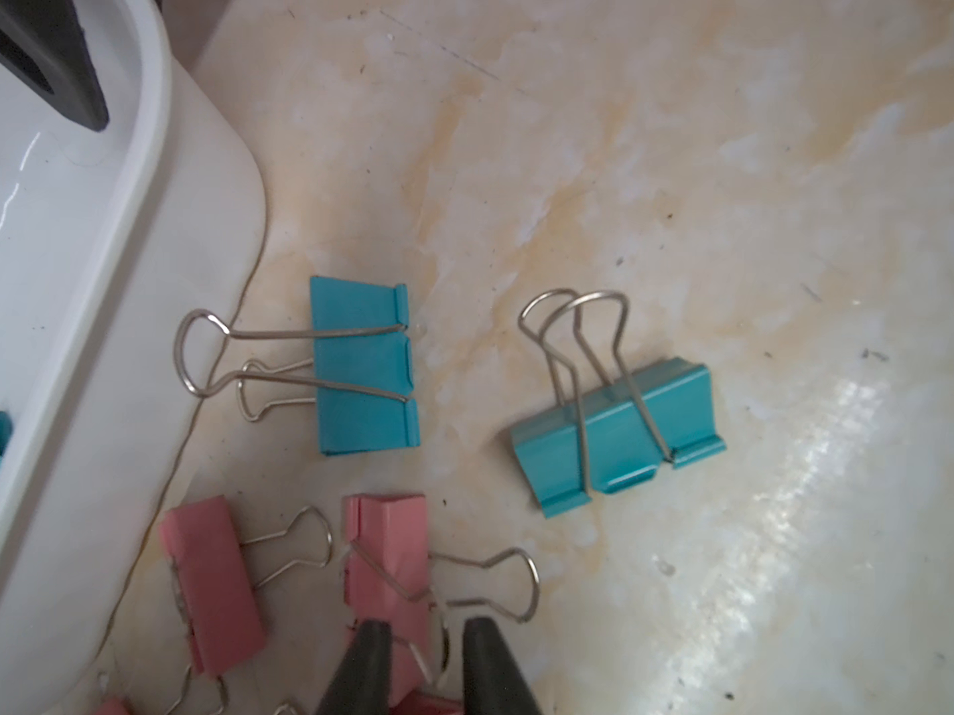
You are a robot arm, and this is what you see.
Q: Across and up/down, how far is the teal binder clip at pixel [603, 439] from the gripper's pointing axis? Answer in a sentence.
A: You'd move 1.9 inches to the right and 0.9 inches up.
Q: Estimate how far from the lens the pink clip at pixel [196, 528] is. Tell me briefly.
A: Estimated at 5.8 inches.
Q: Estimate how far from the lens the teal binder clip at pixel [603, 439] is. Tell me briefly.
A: Estimated at 4.7 inches.
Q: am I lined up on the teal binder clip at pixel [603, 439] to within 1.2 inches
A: no
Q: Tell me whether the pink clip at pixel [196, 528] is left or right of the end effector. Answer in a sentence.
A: I'd say left.
